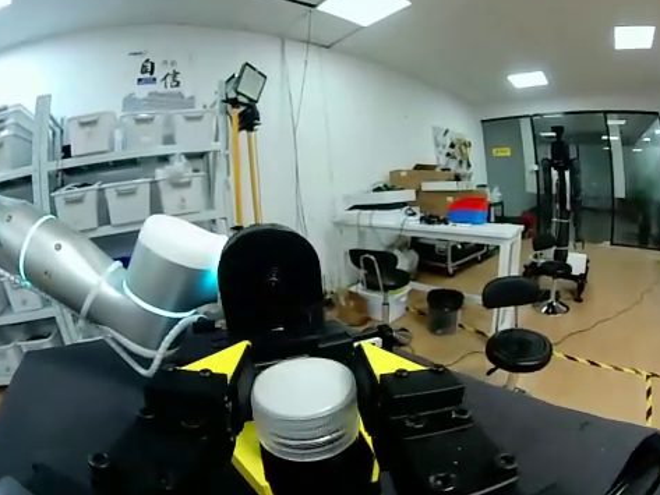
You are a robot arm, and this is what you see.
Q: Given 0.16 meters, is the spot at 290,449 nearer the camera than that?
A: Yes.
Q: Tell me the distance from the camera to the spot at 304,208. Give it in metres. Use a full sentence.
A: The spot at 304,208 appears at a camera distance of 2.57 meters.
Q: Please tell me whether the spot at 452,197 or the spot at 106,145 is farther from the camera. Use a full sentence.
A: Ranking the spot at 452,197 and the spot at 106,145 by depth, the farther comes out as the spot at 452,197.
Q: Which is the far one, the spot at 230,94 or the spot at 330,0? Use a full sentence.
A: Of the spot at 230,94 and the spot at 330,0, the one farther from the camera is the spot at 330,0.
Q: Estimate the distance between the camera and the spot at 381,195. Give it in metres. Use a full sentence.
A: Looking through the camera, the spot at 381,195 is about 2.18 meters away.
Q: how far between the spot at 452,197 and the spot at 330,0
Give it in metres. Use a full sentence.
A: Between the spot at 452,197 and the spot at 330,0, the distance is 2.14 meters.
Q: How far is the spot at 304,208 away from the spot at 290,449? Give it in metres. Use a full sentence.
A: Measured in 3D, the distance from the spot at 304,208 to the spot at 290,449 is 2.54 meters.
